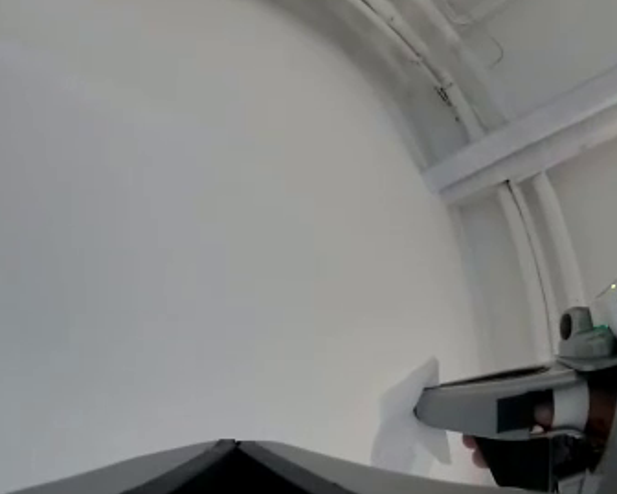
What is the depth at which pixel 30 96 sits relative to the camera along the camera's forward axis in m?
0.310

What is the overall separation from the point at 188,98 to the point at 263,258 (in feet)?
1.277

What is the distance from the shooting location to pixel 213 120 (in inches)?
22.40

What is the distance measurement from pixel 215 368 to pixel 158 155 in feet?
1.242

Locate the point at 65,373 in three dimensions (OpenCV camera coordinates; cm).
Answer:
(-28.4, 14.3, 22.1)

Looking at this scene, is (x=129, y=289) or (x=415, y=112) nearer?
(x=129, y=289)

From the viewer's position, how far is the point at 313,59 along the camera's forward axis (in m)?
1.115

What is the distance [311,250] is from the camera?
60.8cm

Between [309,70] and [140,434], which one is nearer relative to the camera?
[140,434]

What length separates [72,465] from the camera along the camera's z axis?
0.179 metres

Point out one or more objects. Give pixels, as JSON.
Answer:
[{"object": "wipe", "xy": [406, 417]}]

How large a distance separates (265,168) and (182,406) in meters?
0.504

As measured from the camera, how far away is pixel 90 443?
0.206 m

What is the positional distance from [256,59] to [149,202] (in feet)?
2.200

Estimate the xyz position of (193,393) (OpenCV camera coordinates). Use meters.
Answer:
(-0.153, 0.204, 0.325)

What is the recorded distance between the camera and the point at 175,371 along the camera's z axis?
0.320m

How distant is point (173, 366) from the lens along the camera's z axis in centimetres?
32.1

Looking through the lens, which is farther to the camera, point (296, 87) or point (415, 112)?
point (415, 112)
